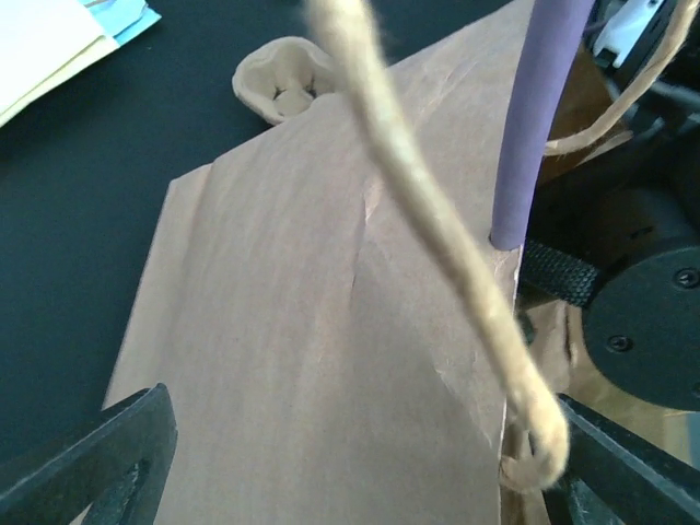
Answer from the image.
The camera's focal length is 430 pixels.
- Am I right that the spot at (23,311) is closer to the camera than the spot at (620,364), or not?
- no
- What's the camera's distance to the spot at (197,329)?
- Roughly 0.224 metres.
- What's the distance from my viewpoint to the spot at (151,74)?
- Estimated at 0.500 metres.
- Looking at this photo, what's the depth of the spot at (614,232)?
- Roughly 0.132 metres.
